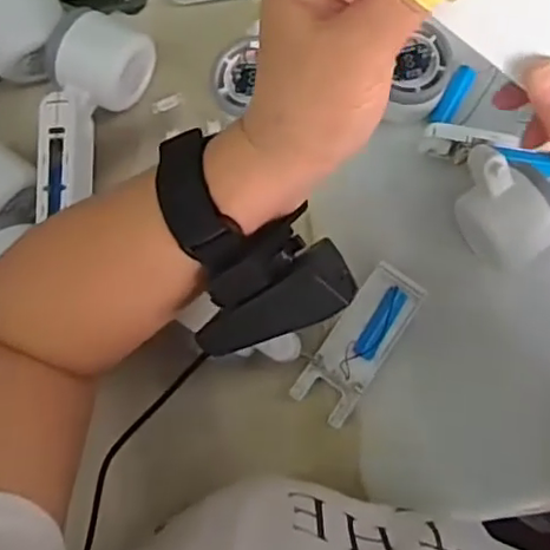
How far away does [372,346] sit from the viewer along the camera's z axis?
0.453 meters

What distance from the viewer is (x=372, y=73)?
233 mm

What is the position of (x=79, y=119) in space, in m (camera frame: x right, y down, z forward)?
(-0.128, -0.104, 0.460)

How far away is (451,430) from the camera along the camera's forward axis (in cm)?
45.0

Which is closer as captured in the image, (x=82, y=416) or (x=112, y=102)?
(x=82, y=416)

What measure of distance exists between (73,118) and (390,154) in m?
0.214

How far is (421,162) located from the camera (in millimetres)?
470

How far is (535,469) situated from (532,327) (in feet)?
0.294

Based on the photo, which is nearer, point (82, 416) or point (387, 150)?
point (82, 416)

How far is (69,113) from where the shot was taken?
0.454 meters

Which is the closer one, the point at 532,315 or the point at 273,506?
the point at 273,506

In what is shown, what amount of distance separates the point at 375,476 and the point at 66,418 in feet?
0.676

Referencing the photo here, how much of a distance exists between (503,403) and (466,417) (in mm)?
25

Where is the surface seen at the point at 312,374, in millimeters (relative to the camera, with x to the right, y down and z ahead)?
(25, 62, 451)

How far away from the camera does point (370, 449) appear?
18.03 inches

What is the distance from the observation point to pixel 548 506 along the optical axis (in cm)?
44.6

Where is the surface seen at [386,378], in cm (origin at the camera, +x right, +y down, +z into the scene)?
(7.5, 6.7, 46.1)

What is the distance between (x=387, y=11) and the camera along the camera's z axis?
217mm

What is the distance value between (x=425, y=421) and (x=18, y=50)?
0.367 metres

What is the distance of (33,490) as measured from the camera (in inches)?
13.13

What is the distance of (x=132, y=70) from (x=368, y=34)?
0.283 m
